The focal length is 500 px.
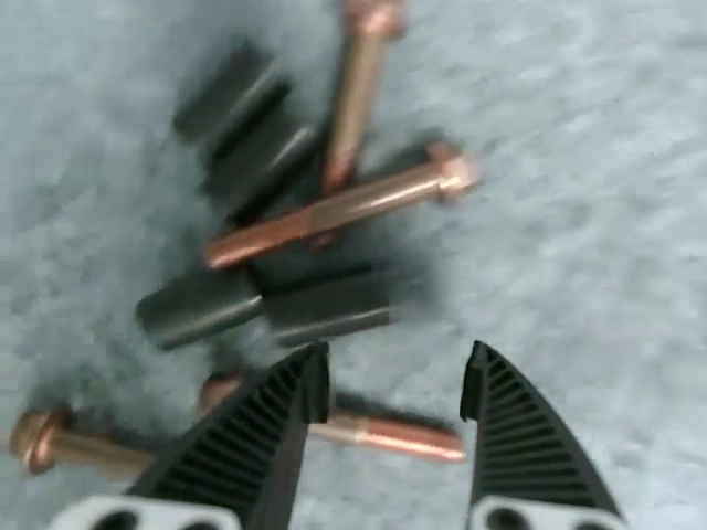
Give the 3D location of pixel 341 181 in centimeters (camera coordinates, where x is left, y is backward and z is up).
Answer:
(0.7, -14.0, 2.4)

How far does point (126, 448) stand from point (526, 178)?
14.0 centimetres

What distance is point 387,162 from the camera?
145 mm

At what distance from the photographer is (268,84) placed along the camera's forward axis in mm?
134

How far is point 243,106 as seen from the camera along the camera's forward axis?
0.134 metres

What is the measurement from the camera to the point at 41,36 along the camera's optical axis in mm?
153

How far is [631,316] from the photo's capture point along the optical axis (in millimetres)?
139

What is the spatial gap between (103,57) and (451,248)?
120mm

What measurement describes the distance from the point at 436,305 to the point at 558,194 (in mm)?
46

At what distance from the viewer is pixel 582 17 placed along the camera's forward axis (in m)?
0.140

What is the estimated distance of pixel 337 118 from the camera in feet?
0.452

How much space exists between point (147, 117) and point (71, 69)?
2.9 centimetres

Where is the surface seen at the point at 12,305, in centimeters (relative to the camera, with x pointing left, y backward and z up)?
(10.9, -15.4, -1.2)

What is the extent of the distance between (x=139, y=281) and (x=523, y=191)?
11.6 centimetres

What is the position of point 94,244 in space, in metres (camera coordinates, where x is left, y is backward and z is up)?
(0.083, -0.152, 0.006)

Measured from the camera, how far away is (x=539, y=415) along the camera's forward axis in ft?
0.321

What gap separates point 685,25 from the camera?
0.138 metres

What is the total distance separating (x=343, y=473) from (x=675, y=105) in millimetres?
141
